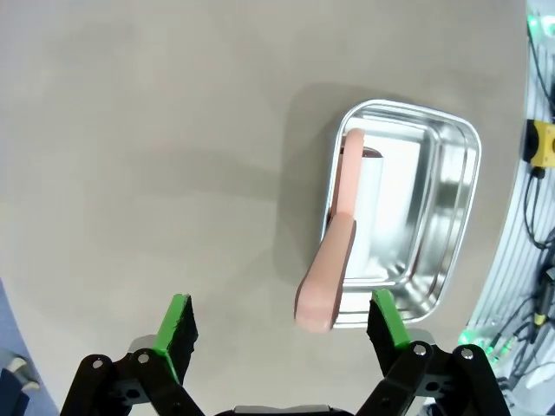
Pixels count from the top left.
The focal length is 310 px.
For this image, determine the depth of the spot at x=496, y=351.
51.5 centimeters.
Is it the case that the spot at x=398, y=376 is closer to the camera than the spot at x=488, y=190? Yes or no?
Yes.
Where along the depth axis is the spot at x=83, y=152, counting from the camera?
23.4 centimeters.
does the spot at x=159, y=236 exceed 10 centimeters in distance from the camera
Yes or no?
Yes.
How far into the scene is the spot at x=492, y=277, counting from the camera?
51.9 centimeters.
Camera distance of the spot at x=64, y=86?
21.2 centimeters.
